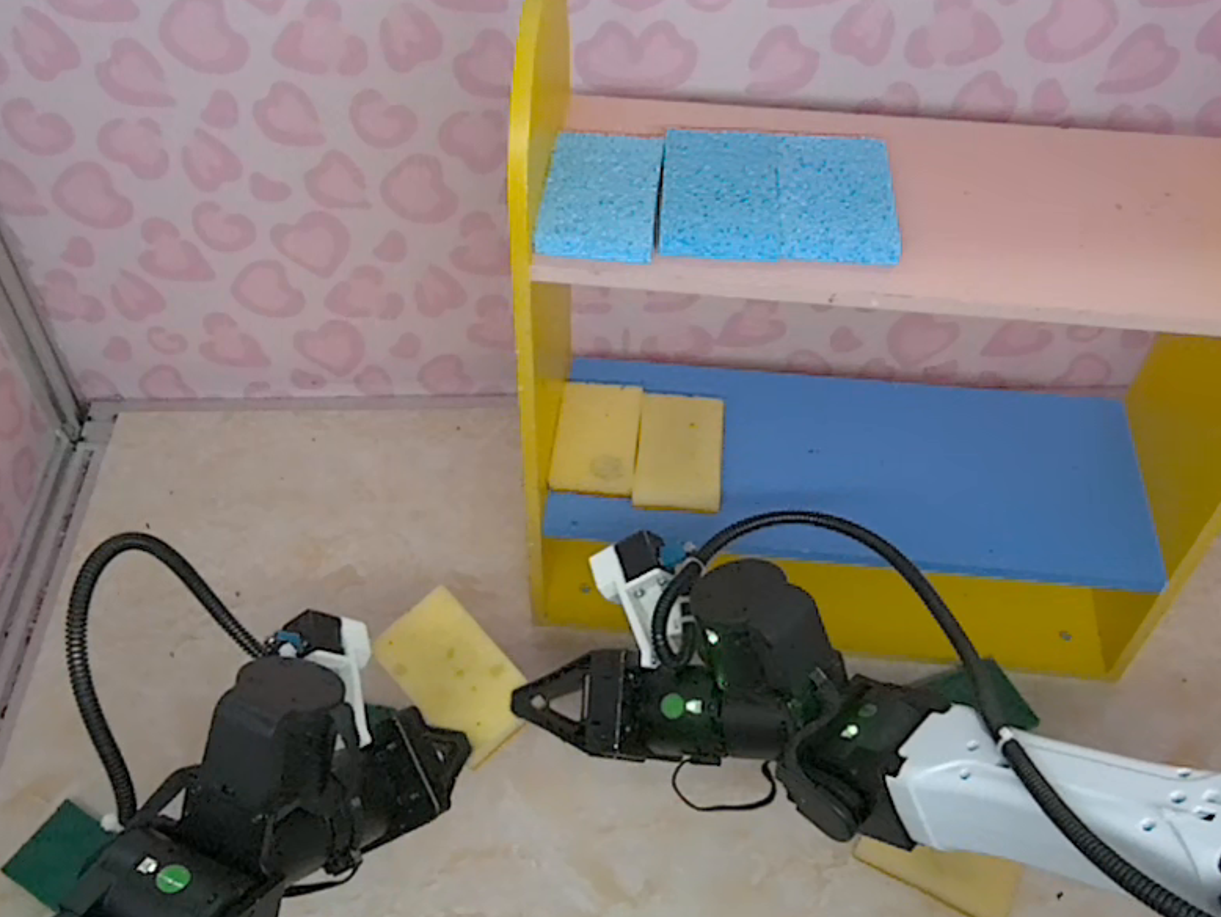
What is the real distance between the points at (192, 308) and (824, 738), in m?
0.80
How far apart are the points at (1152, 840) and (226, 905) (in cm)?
41.8
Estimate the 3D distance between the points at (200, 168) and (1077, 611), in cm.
88.6
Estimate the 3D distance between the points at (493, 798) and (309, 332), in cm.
52.3
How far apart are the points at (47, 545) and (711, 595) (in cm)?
76.7
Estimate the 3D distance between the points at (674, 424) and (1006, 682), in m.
0.36
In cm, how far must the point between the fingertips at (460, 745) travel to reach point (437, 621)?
9.0
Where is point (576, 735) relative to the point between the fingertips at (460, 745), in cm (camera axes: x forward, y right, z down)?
-4.5, 7.8, -1.5
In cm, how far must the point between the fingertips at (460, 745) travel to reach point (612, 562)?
16.1
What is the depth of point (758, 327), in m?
1.20
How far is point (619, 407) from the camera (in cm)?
100.3
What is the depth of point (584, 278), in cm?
74.4
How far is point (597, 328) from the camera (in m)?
1.20
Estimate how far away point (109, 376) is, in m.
1.24
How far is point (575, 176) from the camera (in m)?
0.78
